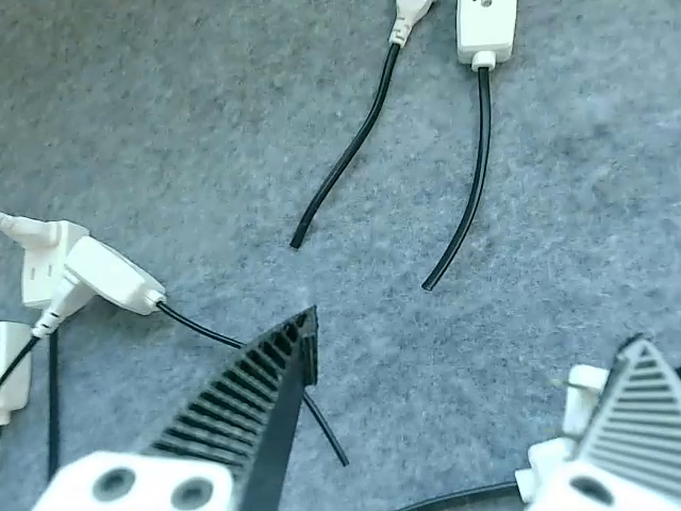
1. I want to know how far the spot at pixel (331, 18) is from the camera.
Estimated at 11.8 inches.
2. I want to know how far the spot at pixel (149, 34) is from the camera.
Estimated at 13.0 inches.
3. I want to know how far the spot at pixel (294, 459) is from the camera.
Estimated at 8.8 inches.
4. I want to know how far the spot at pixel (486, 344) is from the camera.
Estimated at 8.7 inches.
